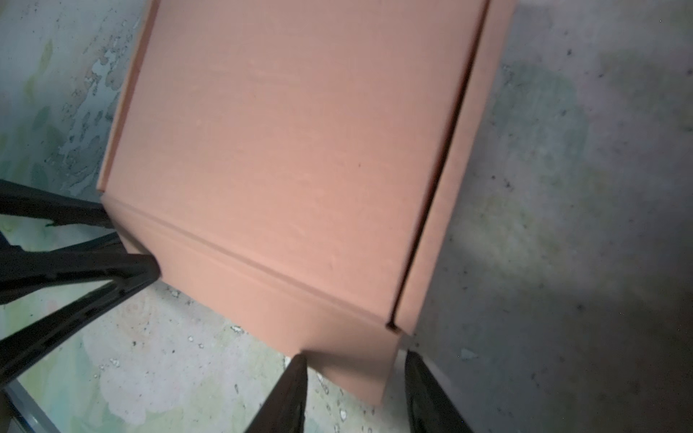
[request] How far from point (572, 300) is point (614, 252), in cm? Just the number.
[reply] 2.2
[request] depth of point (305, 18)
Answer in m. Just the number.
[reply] 0.086
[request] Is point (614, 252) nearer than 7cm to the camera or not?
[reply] no
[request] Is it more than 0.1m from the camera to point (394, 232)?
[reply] no
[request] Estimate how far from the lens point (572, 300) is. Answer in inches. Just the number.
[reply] 3.7
